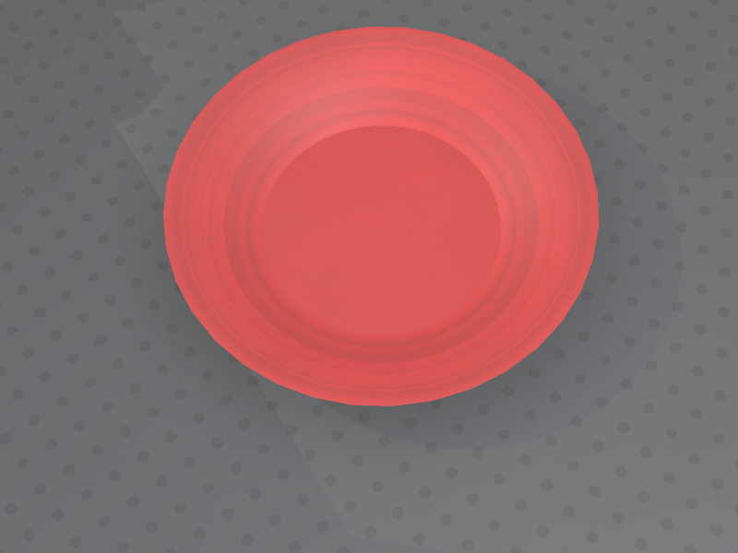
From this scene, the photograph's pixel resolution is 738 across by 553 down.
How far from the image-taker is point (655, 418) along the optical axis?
580 millimetres

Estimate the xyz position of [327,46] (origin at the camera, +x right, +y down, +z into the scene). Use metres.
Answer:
(-0.018, -0.101, 0.637)

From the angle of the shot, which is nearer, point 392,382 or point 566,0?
point 392,382

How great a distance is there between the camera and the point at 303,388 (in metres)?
0.563

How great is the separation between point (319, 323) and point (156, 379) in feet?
0.230

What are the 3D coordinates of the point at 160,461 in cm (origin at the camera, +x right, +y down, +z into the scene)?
(-8.3, 7.3, 57.6)

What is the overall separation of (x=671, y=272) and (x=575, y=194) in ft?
0.173

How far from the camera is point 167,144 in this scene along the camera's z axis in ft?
2.107

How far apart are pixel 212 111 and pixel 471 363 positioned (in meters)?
0.158

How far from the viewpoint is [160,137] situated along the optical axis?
644mm

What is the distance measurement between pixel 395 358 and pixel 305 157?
106 millimetres

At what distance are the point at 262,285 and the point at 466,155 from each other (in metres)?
0.107

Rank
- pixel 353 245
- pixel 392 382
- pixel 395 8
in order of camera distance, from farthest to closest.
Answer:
pixel 395 8 → pixel 353 245 → pixel 392 382

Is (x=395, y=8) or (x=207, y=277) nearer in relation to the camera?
(x=207, y=277)

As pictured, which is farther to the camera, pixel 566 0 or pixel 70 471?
pixel 566 0

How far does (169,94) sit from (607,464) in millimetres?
254

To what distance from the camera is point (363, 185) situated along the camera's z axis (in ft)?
2.054

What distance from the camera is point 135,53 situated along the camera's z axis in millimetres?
664

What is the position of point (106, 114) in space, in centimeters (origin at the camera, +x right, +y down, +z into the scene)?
(-11.7, -7.2, 65.0)

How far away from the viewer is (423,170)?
629 millimetres

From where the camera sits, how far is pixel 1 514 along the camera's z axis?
56.7 cm

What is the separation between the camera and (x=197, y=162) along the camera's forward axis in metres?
0.614

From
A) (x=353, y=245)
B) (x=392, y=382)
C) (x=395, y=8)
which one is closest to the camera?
(x=392, y=382)
